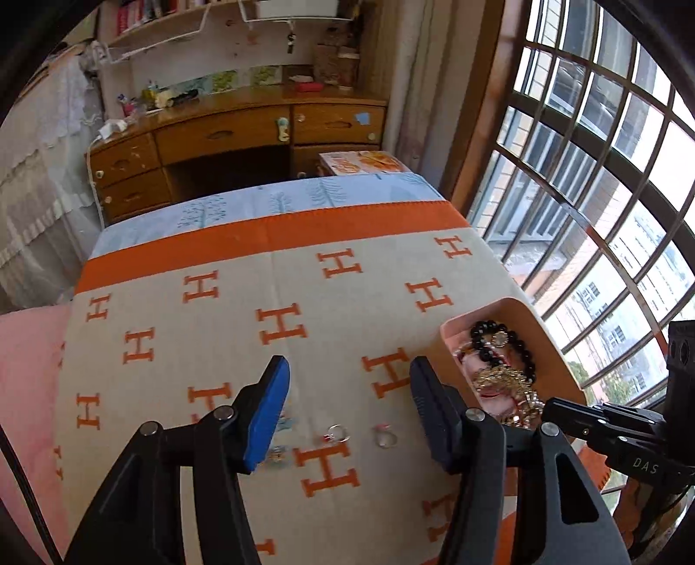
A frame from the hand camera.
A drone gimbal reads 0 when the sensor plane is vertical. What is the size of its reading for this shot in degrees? roughly 49 degrees
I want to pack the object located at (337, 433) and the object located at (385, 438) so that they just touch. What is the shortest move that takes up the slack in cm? roughly 2.3cm
